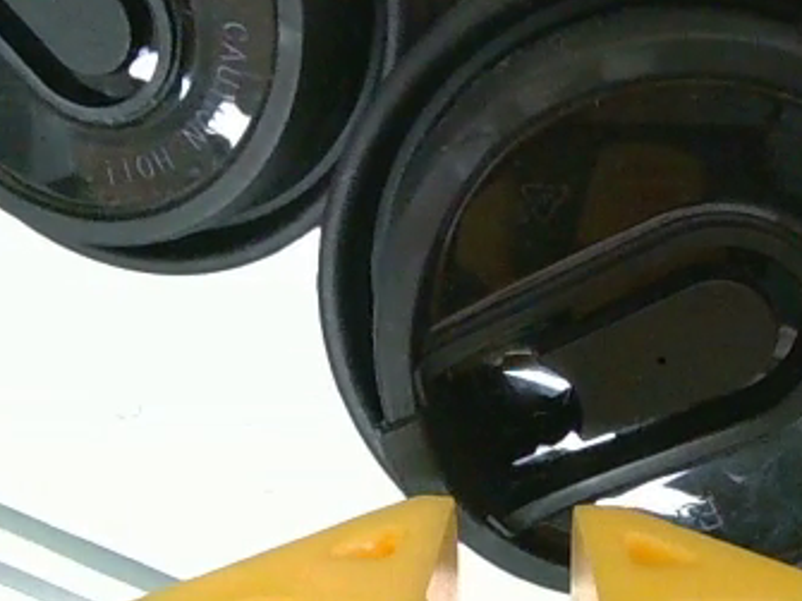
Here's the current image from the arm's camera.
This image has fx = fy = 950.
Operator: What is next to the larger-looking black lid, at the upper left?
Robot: Another round black lid
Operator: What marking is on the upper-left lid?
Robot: It has raised lettering that reads "CAUTION HOT!".
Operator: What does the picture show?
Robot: A close view from above of two round black lids on a white surface, with yellow gripper fingers at the bottom edge.
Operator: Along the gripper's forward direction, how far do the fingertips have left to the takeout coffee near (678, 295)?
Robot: 0.7 inches
